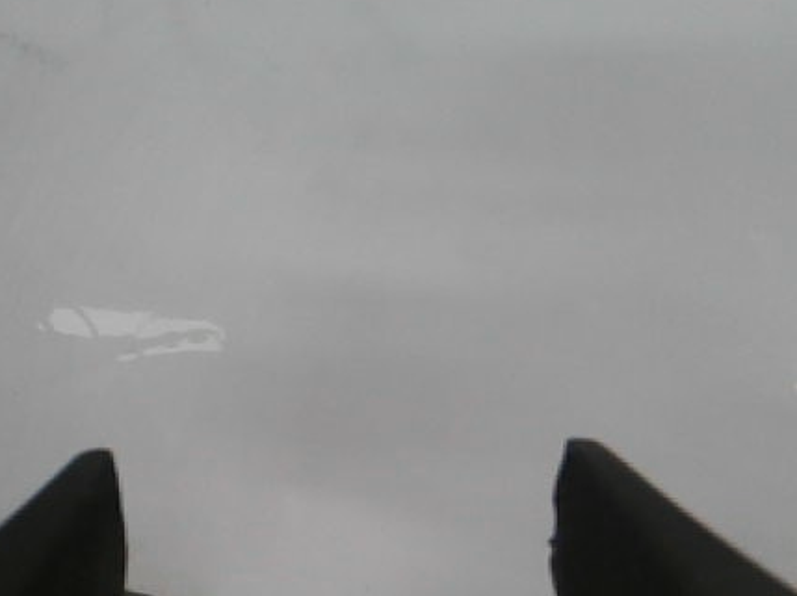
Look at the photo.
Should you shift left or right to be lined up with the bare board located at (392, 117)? right
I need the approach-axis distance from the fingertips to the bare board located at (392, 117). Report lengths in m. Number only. 0.127
